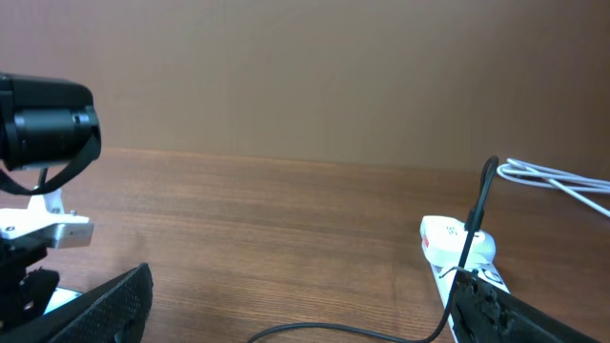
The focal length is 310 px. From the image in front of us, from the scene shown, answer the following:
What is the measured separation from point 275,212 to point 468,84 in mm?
404

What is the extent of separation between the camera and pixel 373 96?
571mm

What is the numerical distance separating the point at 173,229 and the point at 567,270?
0.499 m

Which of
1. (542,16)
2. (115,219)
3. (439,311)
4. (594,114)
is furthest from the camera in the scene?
(594,114)

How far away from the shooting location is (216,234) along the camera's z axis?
1.353 feet

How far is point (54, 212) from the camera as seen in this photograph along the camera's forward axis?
28.5 centimetres

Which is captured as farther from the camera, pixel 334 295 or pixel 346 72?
pixel 346 72

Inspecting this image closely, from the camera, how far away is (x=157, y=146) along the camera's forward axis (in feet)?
2.203

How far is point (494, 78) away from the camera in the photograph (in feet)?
1.748

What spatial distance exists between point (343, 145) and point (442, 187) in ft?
0.651

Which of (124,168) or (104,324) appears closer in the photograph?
(104,324)

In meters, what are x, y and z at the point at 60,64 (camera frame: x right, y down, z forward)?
(-0.488, -0.215, 0.618)

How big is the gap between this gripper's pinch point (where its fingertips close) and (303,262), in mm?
284

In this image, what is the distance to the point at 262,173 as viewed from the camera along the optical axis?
0.582 meters

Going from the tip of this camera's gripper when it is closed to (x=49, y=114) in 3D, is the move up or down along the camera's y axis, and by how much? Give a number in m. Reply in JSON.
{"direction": "up", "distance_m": 0.077}

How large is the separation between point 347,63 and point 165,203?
38.8 cm

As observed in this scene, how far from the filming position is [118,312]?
0.255 ft

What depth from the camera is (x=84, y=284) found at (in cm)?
33.1

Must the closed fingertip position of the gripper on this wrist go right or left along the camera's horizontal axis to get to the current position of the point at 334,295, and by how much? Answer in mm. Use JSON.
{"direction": "right", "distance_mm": 34}

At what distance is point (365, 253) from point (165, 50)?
1.679 feet

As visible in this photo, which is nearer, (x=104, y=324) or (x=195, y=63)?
(x=104, y=324)

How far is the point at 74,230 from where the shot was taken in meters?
0.284

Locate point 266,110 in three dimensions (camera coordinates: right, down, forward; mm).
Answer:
(-70, -117, 608)

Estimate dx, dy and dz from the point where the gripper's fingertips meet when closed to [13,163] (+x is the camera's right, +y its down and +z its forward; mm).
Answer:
(-207, -40, 125)

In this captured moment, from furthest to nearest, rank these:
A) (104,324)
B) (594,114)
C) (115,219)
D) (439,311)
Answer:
1. (594,114)
2. (115,219)
3. (439,311)
4. (104,324)

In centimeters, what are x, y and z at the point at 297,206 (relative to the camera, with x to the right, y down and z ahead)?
(-0.6, 5.5, 48.1)

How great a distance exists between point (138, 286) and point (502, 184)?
2.069 feet
